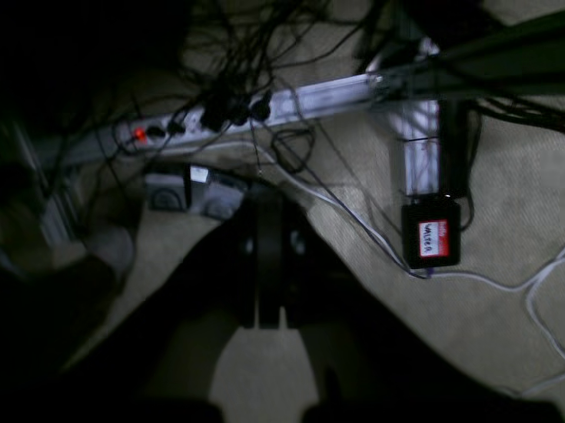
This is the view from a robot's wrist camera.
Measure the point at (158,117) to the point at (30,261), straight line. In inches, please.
around 21.0 inches
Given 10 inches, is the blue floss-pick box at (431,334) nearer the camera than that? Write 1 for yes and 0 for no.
I don't see the blue floss-pick box anywhere in the frame.
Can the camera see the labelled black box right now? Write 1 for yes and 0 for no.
1
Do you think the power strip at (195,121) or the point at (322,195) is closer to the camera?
the power strip at (195,121)
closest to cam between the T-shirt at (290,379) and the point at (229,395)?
The camera can't see the T-shirt from here.
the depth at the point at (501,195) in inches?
around 28.4 inches
